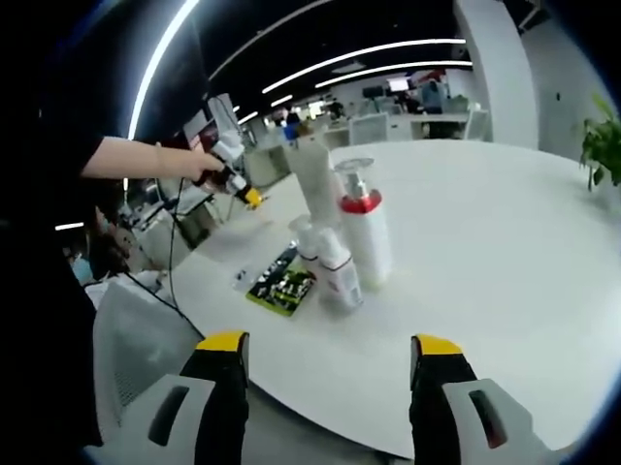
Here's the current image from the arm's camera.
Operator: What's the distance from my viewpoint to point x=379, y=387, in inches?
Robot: approx. 6.2 inches
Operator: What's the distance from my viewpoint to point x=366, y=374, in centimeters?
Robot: approx. 17.4 centimeters
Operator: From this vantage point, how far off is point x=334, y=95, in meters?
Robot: approx. 4.186 meters
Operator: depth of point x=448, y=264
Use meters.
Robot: approx. 0.253 meters
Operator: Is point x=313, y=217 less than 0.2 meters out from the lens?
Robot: nope
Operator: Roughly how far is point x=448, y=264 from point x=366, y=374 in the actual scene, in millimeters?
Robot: approx. 189 millimeters
